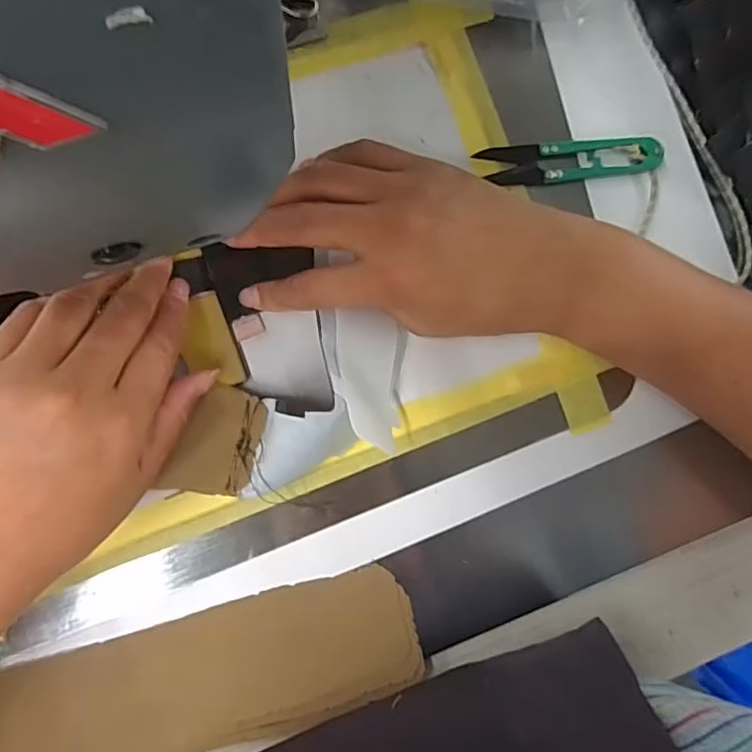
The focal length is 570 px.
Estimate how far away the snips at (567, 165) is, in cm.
31.5
